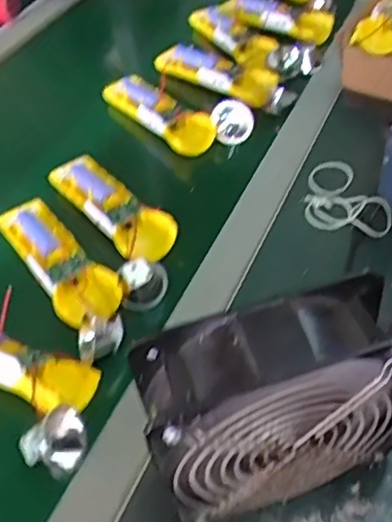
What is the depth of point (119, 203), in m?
0.563
